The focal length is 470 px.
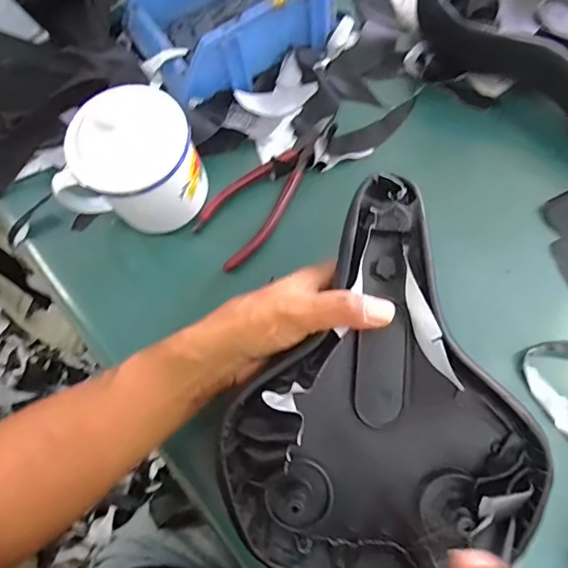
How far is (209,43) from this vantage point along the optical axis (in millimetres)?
369

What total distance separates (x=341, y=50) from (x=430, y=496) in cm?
37.7

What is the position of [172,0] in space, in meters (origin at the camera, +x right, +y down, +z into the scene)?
(-0.106, -0.272, 0.440)

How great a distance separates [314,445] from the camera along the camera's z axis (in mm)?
298

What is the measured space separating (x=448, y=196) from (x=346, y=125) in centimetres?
11.0

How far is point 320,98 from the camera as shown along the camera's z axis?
0.420 m

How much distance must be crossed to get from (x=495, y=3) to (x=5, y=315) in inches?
32.15

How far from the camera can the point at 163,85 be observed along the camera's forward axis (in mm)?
413

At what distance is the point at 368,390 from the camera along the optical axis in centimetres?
28.6

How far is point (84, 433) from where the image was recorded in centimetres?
28.1

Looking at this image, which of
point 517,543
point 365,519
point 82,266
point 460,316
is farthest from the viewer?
point 82,266

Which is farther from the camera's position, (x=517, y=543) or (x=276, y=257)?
(x=276, y=257)

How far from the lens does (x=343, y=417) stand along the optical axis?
0.978 feet

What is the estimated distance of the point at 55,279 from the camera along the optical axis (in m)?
0.403

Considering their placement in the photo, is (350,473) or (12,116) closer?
(350,473)

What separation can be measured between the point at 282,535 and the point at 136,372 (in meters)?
0.130

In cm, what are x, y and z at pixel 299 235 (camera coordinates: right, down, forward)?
(1.4, -4.3, 40.9)

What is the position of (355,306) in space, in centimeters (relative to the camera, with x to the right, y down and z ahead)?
(4.1, 1.2, 26.4)

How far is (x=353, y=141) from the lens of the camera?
16.01 inches

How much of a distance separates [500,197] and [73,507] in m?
0.387

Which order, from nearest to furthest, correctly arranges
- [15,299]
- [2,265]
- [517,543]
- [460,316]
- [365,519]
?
1. [517,543]
2. [365,519]
3. [460,316]
4. [2,265]
5. [15,299]

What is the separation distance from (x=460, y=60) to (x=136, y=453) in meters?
0.423

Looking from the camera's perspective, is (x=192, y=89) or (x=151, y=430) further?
(x=192, y=89)
